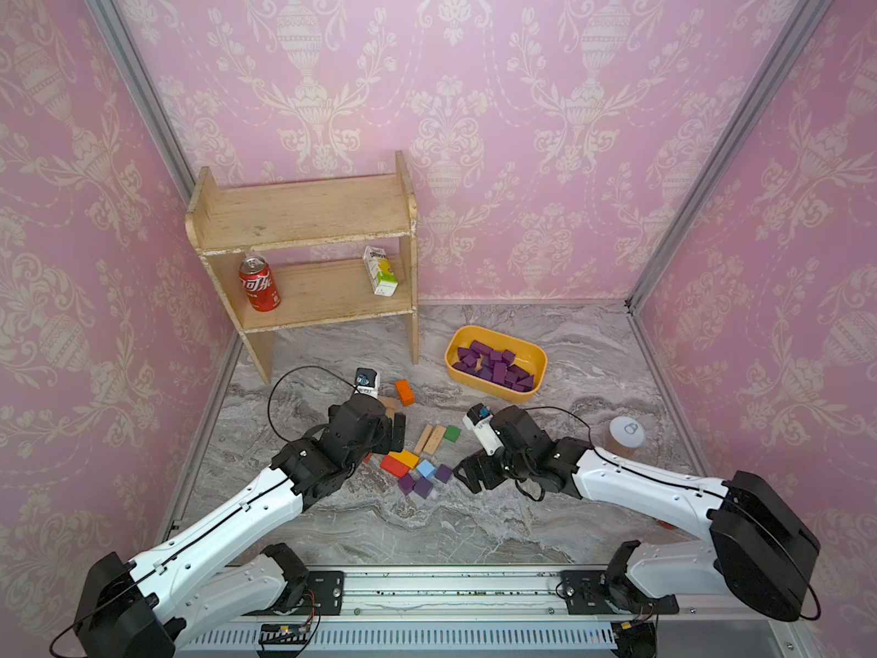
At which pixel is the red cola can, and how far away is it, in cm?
(256, 278), 83.9 cm
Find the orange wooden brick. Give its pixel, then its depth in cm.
(407, 398), 99.9 cm
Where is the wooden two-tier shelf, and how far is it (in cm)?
(293, 255), 113.3 cm
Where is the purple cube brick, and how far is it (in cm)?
(422, 487), 86.2 cm
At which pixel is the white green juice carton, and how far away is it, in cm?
(383, 281), 90.6 cm
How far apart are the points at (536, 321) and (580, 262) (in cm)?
20.5
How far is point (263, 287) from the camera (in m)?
0.857
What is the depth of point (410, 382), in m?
1.059
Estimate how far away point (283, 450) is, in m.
0.567
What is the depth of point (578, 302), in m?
1.245
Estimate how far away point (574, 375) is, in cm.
106.6
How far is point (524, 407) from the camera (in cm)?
100.9
